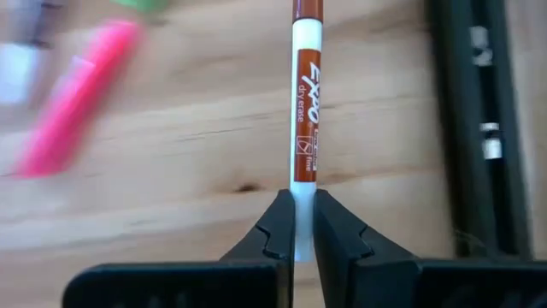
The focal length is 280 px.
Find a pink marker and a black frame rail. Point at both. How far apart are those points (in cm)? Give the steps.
Pink marker: at (73, 111), depth: about 12.9 cm
Black frame rail: at (479, 128), depth: about 11.4 cm
Difference in the image plane: about 18.1 cm
Depth difference = 12.9 - 11.4 = 1.5 cm
Total distance = sqrt(difference in the image plane^2 + depth difference^2) = sqrt(18.1^2 + 1.5^2) = 18.2 cm
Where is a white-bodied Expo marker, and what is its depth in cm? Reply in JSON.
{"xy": [305, 85], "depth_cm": 9.5}
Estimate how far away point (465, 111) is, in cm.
11.5
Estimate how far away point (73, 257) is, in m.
0.138
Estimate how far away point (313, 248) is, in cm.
9.5
